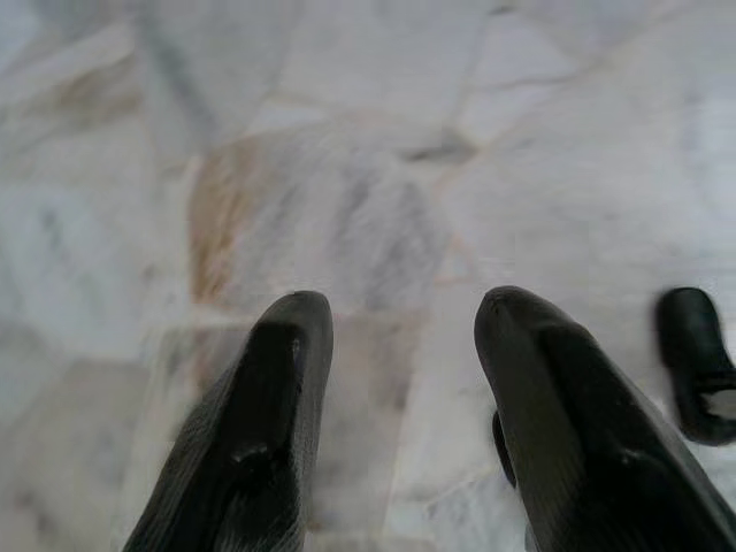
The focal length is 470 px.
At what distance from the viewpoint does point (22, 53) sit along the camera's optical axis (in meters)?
0.899

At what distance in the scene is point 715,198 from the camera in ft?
1.918

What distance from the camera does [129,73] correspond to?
2.784 feet

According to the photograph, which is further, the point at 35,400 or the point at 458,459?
the point at 35,400

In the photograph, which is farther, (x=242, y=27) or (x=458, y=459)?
(x=242, y=27)

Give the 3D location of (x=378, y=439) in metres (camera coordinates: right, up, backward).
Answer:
(0.009, -0.226, -0.650)

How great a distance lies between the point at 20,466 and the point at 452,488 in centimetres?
78.1

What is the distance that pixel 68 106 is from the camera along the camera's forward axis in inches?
34.02

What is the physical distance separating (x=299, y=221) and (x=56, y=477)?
25.29 inches

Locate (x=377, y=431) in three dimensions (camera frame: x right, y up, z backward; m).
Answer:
(0.008, -0.215, -0.651)

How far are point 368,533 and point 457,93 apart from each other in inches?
25.58

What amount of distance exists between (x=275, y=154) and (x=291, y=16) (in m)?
0.267

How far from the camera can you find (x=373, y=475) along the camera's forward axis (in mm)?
647

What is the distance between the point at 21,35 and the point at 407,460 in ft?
3.514

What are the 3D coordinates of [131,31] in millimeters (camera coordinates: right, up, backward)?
(-450, 462, -859)

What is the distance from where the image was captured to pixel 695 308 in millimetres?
558

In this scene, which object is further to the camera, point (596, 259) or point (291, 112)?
point (291, 112)

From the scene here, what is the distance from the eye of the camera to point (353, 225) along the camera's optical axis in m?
0.694

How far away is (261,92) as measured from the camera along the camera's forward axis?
805mm

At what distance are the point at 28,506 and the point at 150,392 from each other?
12.88 inches

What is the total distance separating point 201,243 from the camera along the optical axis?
0.776 m
